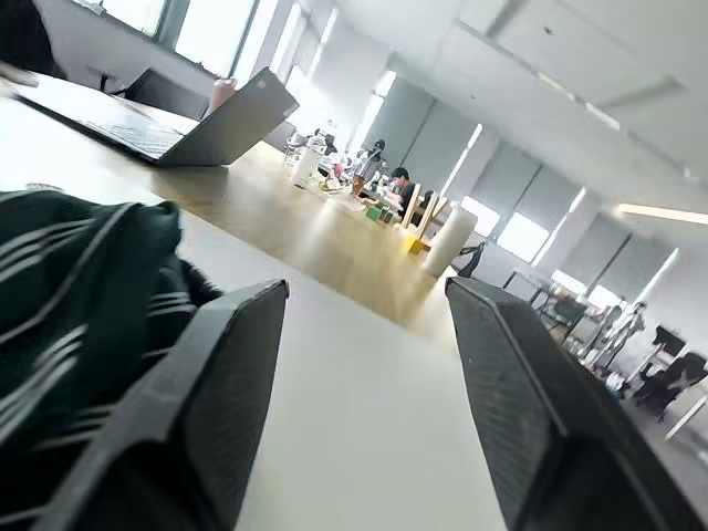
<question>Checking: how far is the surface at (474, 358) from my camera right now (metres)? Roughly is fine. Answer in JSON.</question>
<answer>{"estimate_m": 0.08}</answer>
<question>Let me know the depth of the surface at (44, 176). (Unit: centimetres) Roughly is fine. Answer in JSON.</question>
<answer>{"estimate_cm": 32}</answer>
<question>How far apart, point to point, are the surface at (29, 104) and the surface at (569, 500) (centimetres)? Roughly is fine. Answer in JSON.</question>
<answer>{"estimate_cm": 73}</answer>
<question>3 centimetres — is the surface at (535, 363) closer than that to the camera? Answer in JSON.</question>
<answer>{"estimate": false}</answer>
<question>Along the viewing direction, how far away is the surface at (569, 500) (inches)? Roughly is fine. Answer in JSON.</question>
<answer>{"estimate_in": 2}</answer>
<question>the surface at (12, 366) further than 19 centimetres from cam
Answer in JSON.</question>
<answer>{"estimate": false}</answer>
